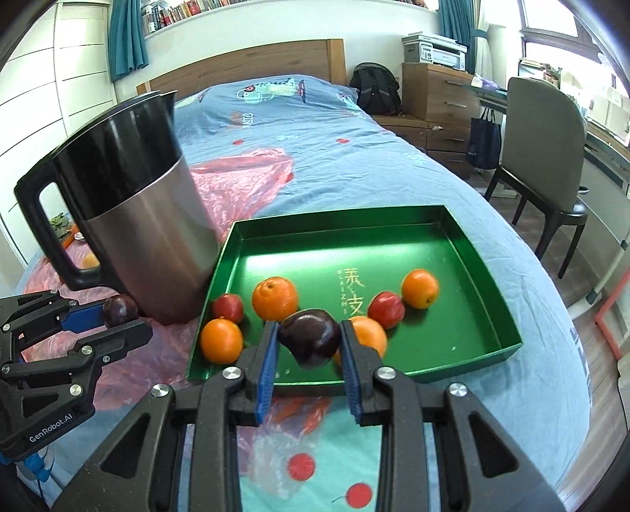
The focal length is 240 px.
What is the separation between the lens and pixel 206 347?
192 millimetres

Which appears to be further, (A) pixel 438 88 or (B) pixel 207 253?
(A) pixel 438 88

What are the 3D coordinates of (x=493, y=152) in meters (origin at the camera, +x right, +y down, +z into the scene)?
(1.199, -0.723, 1.089)

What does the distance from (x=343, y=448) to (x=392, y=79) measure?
6.220 ft

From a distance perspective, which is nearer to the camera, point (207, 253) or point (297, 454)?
point (297, 454)

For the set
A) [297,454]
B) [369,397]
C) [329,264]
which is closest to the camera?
[369,397]

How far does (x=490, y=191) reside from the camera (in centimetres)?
85.8

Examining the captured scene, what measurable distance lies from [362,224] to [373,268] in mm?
77

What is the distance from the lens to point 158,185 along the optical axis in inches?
6.71

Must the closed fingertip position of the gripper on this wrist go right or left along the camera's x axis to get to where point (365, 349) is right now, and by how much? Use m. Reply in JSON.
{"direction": "right", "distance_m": 0.023}

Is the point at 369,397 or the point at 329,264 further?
the point at 329,264

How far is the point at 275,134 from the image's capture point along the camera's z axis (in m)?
0.77

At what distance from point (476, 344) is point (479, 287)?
0.225ft

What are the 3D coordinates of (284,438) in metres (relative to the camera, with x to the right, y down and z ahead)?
(-0.017, 0.132, 0.149)

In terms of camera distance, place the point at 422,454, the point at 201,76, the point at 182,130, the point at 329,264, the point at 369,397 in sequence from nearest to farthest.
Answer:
the point at 422,454, the point at 369,397, the point at 329,264, the point at 182,130, the point at 201,76

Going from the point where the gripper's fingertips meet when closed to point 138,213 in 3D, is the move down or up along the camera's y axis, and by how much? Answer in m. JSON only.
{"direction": "up", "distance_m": 0.080}

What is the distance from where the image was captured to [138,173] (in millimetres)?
150

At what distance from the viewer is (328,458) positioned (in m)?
0.14

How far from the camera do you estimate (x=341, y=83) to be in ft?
4.34

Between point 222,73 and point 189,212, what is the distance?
1674 mm

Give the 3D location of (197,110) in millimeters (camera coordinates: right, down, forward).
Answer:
(-545, -759, 927)

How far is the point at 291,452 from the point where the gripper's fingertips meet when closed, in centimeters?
10.5

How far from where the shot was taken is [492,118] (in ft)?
3.22

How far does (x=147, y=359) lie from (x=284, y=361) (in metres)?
0.15

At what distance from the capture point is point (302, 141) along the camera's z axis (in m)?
0.67

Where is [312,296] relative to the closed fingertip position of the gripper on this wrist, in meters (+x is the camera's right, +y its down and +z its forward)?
(0.004, -0.003, 0.123)

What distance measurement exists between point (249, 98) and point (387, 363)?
51.13 inches
